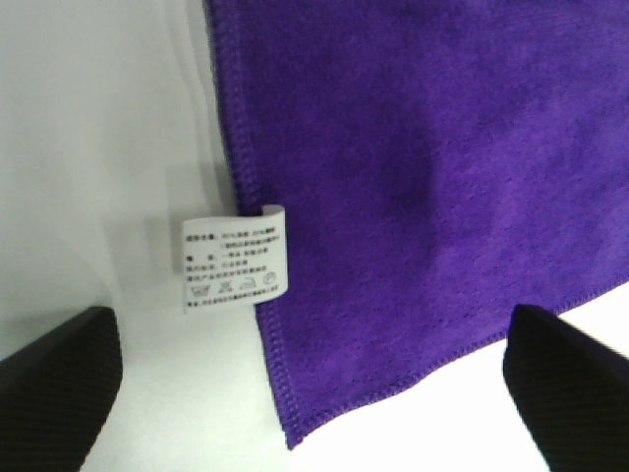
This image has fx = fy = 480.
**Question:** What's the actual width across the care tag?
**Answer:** 2.7 cm

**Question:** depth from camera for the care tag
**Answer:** 11.9 cm

